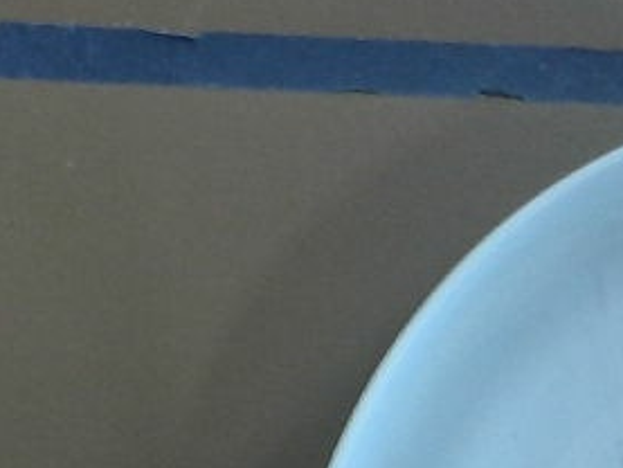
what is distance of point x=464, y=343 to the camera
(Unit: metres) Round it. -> Around 0.16m.
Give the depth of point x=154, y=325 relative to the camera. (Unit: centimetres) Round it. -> Around 16cm.
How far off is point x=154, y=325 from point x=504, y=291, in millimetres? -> Around 53mm.
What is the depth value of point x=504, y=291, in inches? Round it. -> Around 6in.
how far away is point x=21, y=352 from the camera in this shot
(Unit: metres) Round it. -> Around 0.16m.
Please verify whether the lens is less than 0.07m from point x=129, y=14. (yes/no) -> No.
